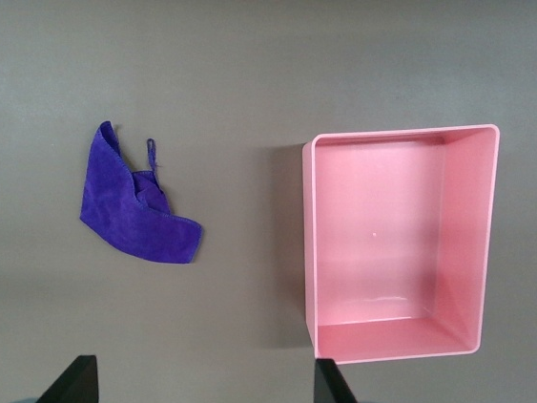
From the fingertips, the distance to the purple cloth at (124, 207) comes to 42.4 cm.
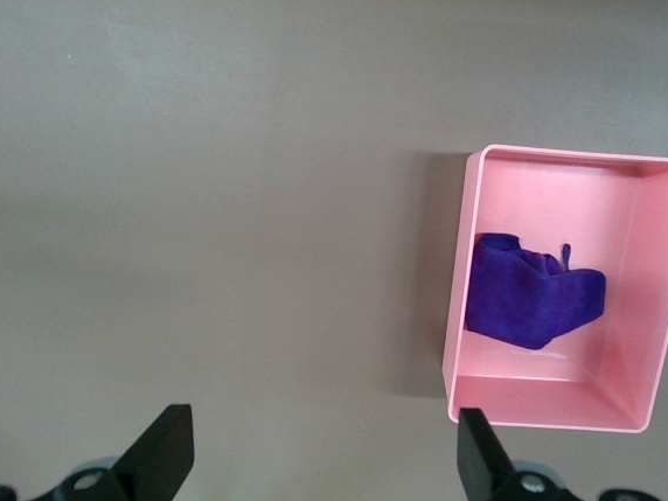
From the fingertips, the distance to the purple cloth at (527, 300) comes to 45.0 cm.
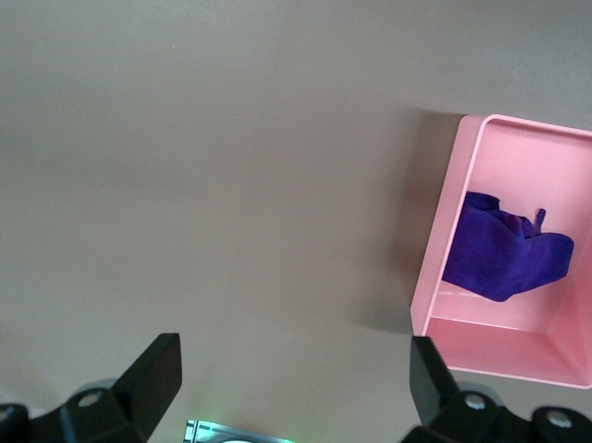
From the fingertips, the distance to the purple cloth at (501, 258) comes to 42.5 cm.
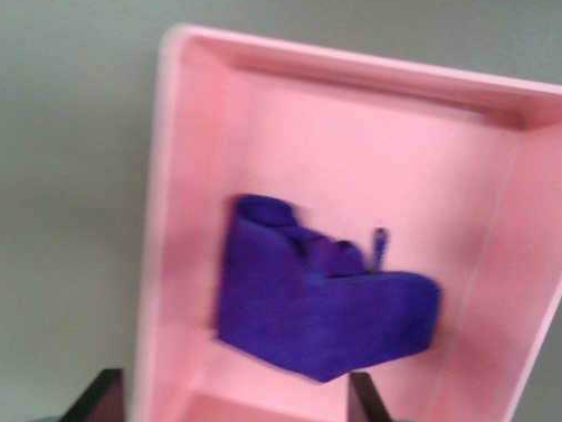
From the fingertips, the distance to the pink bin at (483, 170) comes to 25.5 cm.
